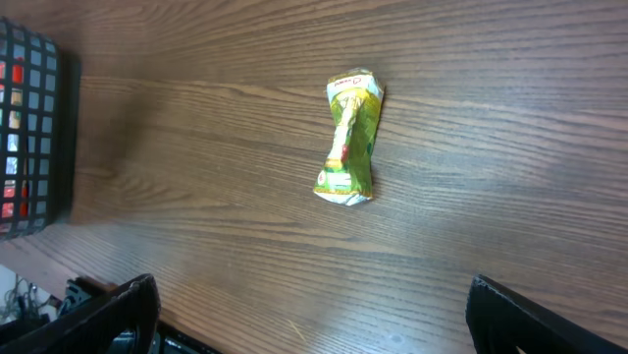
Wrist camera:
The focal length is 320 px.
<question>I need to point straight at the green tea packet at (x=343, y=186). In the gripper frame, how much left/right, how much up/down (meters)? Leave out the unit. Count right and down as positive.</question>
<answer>+0.030, +0.066</answer>
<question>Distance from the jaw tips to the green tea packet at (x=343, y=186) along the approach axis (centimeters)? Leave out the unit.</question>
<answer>20.3</answer>
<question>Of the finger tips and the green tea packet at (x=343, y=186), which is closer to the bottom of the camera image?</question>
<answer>the finger tips</answer>
